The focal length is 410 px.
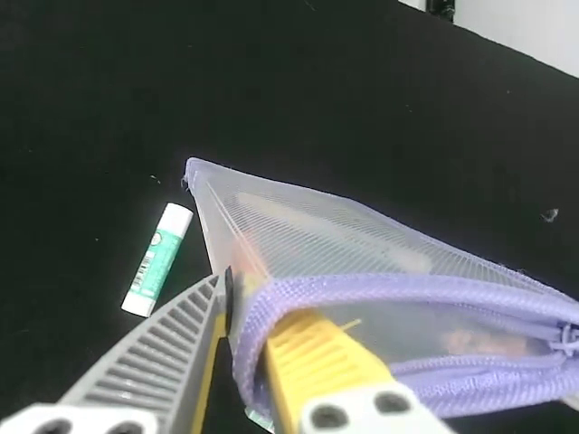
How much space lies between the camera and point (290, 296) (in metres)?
0.103

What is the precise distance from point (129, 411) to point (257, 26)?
0.349m

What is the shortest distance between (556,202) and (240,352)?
0.436 meters

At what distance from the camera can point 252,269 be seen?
0.424ft

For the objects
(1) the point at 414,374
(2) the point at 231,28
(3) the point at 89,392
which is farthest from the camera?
(2) the point at 231,28

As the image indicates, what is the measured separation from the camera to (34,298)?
28.4cm

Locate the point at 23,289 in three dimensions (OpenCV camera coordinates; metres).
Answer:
(-0.175, 0.053, 0.282)

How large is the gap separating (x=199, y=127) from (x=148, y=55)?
69 millimetres

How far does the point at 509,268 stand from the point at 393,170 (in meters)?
0.149

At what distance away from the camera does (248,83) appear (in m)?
0.349

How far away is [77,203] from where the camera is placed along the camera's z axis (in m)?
0.300

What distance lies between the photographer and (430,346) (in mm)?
144

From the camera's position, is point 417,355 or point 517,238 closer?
point 417,355

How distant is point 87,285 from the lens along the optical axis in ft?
0.965

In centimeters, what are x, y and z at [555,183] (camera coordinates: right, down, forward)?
(28.4, -2.8, 42.5)

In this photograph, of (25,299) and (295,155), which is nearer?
(25,299)

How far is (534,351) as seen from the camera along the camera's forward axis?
14.1cm
